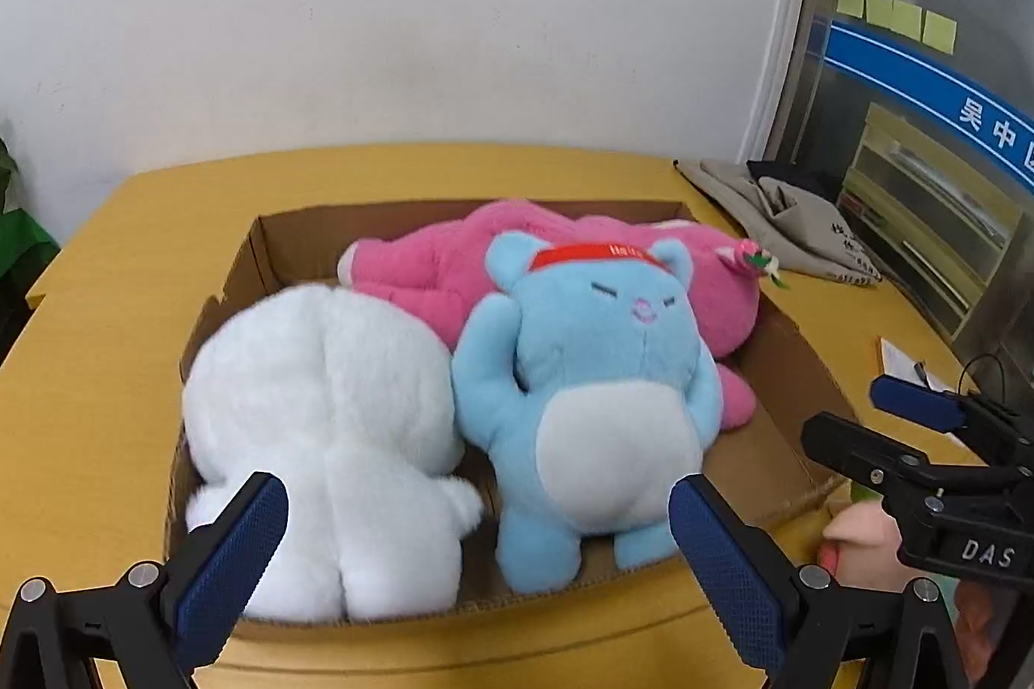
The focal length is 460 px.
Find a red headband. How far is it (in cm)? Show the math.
Position in the image: (575, 252)
Endpoints: (534, 257), (654, 257)
Size in the image = 654 − 534 = 120 px
True size ≈ 7.1 cm
Distance from the camera = focal length × true size ÷ size in the image = 460 × 7.1 ÷ 120 = 27.2 cm
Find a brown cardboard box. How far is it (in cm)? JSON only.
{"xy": [758, 466], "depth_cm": 31.5}
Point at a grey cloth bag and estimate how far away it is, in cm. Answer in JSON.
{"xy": [796, 225], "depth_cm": 56.8}
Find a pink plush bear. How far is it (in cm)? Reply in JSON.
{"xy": [433, 273], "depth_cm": 35.8}
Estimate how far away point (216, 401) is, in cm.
18.8
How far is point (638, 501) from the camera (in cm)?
21.4
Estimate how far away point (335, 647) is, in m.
0.210
